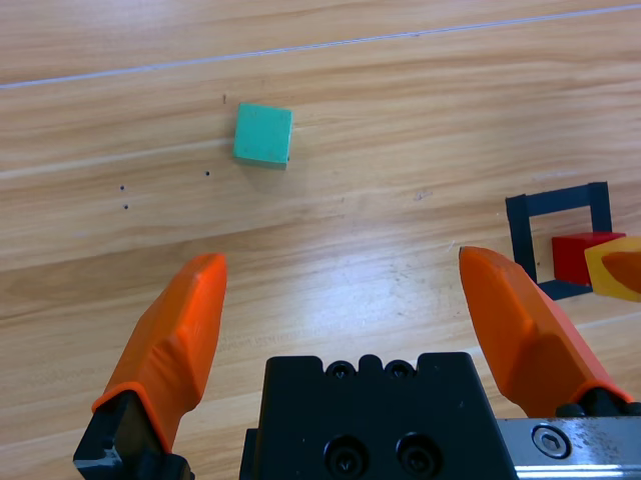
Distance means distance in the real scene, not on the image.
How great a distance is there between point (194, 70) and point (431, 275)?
0.875 feet

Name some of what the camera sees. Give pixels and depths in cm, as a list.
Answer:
- tape square (528,212): 35.9 cm
- teal-green cube (263,134): 29.0 cm

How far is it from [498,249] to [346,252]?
0.140 metres

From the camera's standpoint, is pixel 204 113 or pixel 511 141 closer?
pixel 204 113

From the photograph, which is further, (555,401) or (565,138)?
(565,138)

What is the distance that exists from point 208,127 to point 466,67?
23.0 cm

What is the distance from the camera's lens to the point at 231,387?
33.9cm

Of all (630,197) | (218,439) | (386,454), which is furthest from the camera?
(630,197)

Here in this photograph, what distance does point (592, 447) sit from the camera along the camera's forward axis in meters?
0.068

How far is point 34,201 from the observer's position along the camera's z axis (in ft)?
1.029

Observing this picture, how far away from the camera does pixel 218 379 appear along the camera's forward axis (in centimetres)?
33.8

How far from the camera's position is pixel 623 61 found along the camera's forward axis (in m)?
0.360

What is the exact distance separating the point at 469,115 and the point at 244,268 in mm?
238

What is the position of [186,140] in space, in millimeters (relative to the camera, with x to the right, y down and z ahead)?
(-109, -85, 324)

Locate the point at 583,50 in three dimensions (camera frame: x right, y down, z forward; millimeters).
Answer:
(241, -176, 355)

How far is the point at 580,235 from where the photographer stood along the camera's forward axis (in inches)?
13.75

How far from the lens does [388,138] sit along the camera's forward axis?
342mm

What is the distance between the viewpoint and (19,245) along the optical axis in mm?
314
